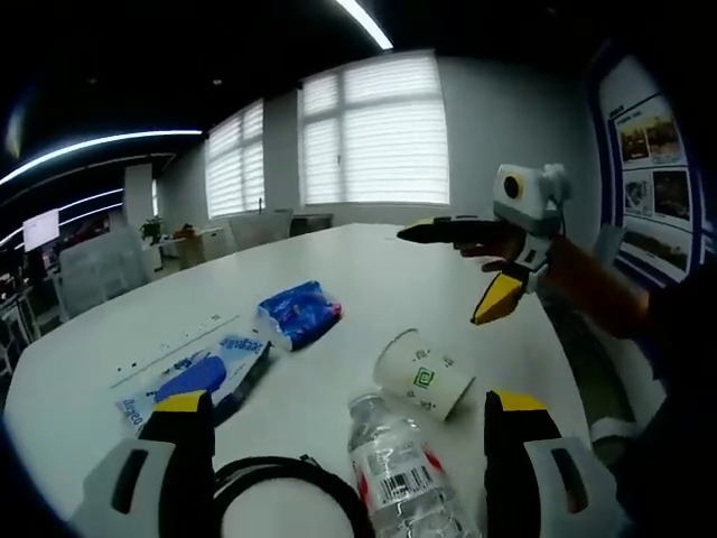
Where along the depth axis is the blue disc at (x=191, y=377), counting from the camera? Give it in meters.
Looks like 0.218 meters.
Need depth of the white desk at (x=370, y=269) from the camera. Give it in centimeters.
65.4 centimeters or so.
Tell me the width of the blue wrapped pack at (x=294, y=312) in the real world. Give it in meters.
Maybe 0.087 meters.
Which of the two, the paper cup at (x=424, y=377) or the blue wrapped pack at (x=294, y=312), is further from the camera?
Looks like the blue wrapped pack.
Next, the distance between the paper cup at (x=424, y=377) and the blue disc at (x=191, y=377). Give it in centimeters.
approx 25.8 centimeters
